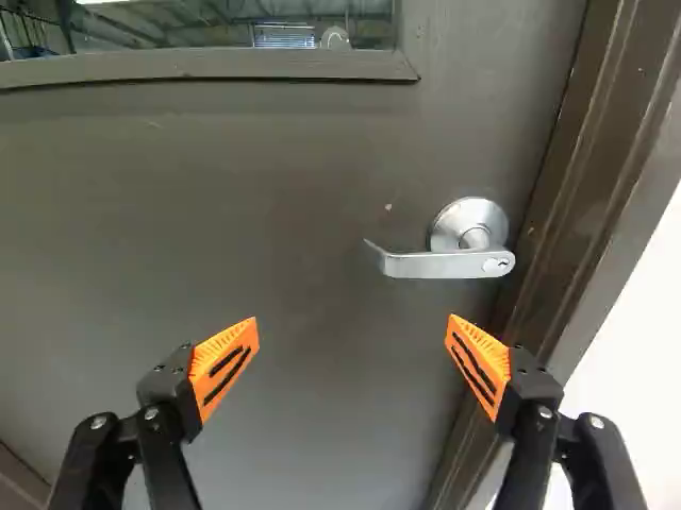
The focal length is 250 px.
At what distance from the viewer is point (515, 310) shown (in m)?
0.30

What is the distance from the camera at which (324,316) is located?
345 mm

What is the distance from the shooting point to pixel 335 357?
1.254 ft

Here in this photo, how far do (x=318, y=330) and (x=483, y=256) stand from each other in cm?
23.2

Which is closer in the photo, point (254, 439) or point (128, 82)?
point (128, 82)

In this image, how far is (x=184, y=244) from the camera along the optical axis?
0.968 feet

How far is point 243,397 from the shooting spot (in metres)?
0.42

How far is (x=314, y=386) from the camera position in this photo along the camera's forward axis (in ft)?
1.34

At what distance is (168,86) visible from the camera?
0.22 metres

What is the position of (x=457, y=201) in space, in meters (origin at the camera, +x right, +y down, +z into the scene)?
(0.115, -0.070, 0.274)

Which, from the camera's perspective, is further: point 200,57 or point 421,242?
point 421,242

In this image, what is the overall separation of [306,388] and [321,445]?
0.559 ft

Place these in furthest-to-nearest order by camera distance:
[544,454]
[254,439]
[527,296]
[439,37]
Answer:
[254,439]
[527,296]
[439,37]
[544,454]

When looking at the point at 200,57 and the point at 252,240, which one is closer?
the point at 200,57

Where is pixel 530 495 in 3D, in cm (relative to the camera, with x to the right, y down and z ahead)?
(5.6, 7.2, 7.7)

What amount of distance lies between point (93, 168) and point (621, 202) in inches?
18.89

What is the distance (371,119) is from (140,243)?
291 mm

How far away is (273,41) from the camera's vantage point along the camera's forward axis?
214mm

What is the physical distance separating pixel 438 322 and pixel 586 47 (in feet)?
1.02

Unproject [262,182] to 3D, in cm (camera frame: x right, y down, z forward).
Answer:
(-9.1, -8.8, 26.5)

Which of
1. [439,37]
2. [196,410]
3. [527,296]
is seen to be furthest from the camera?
[527,296]

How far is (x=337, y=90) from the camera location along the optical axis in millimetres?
229

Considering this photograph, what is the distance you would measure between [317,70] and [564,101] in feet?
0.73
